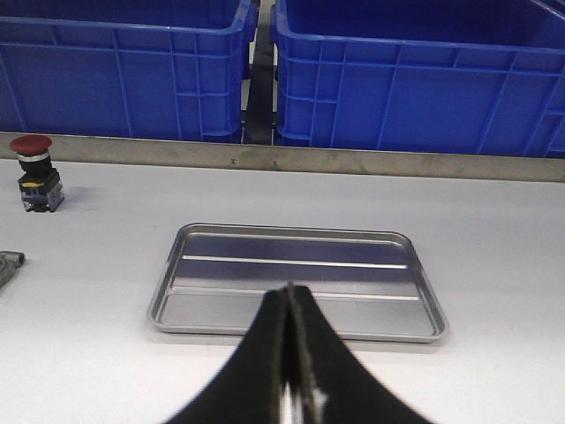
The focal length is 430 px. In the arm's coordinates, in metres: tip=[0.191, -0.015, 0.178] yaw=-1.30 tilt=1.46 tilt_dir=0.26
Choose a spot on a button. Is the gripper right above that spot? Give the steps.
Button: at (34, 172)
Where the gripper would land: below the image
Error right in the image ≈ -0.254 m
Error up in the image ≈ 0.330 m
Image right, in the arm's axes = (cos(yaw), sin(yaw)) = (cos(-1.30), sin(-1.30)) = (0.267, -0.964)
Image up, in the arm's axes = (-sin(yaw), cos(yaw)) = (0.964, 0.267)
Move = error right × image right + error up × image up = -0.254 × (0.267, -0.964) + 0.330 × (0.964, 0.267) = (0.250, 0.333) m
Goal = tip + move = (0.191, -0.015) + (0.250, 0.333) = (0.441, 0.318) m
Distance to move = √(0.250² + 0.333²) = 0.416 m
Lined up (within 0.02 m)? 0.416 ≥ 0.02, so no
